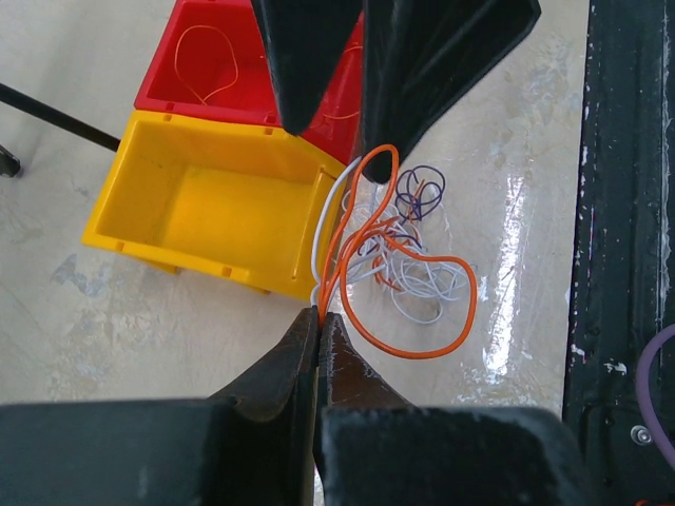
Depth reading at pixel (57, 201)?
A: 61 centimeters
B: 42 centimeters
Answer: B
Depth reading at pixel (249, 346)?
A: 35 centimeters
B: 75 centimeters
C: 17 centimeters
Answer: A
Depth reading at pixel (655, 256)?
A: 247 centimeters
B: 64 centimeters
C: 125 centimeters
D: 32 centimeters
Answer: D
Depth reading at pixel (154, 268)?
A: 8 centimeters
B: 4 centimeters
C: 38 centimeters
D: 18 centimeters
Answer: C
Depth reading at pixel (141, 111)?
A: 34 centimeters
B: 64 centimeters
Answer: A
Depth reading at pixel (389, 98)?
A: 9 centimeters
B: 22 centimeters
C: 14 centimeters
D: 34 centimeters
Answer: C
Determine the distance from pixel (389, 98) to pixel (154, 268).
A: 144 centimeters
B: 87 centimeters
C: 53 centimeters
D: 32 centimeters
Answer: D
